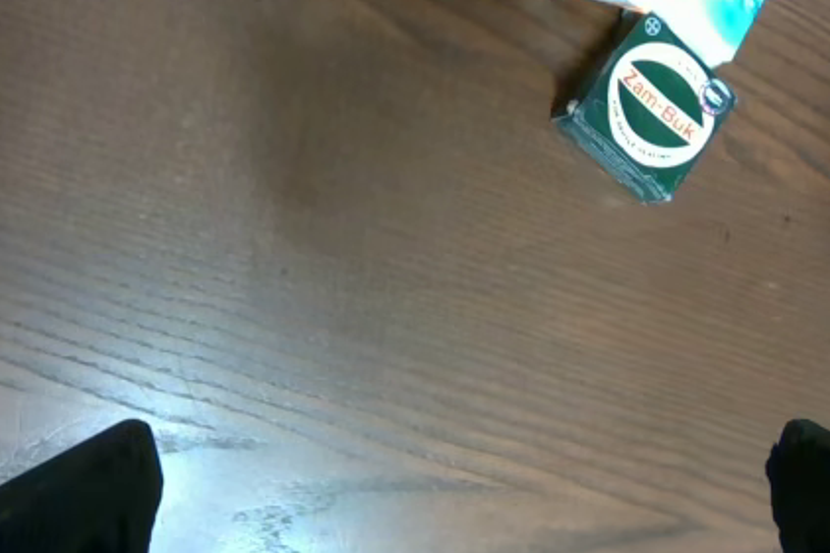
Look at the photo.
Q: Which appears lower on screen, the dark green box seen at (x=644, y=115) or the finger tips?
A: the finger tips
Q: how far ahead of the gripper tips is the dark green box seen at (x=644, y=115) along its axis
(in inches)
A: 8.2
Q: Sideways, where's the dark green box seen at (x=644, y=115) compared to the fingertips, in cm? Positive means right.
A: 8.3
